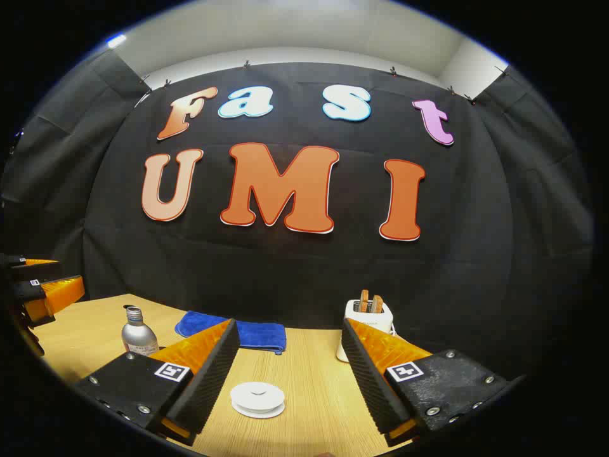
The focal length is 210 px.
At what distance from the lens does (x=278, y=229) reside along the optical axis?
62.7 cm

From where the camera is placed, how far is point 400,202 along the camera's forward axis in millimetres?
613

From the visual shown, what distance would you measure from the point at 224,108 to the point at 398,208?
790mm

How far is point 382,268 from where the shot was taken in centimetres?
62.6

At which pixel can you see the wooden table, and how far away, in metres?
(313,380), 0.334 metres

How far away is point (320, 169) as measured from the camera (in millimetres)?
620

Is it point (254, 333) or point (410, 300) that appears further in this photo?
point (410, 300)

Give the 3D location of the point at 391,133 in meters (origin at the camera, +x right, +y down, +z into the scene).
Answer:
(0.330, -0.398, 0.628)

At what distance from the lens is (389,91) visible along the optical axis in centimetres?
64.0

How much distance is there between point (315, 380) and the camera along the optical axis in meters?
0.335

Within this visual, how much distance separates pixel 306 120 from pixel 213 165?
1.242 ft

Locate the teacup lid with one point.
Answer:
[257,396]

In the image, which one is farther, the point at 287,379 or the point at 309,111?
the point at 309,111

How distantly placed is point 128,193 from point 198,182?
0.397 metres

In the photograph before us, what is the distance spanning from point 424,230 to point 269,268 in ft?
1.782

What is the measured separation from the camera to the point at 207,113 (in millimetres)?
642

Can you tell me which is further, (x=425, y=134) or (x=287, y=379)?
(x=425, y=134)

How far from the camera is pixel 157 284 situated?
62.1 centimetres

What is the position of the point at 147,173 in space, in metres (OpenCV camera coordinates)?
(-0.653, -0.271, 0.634)
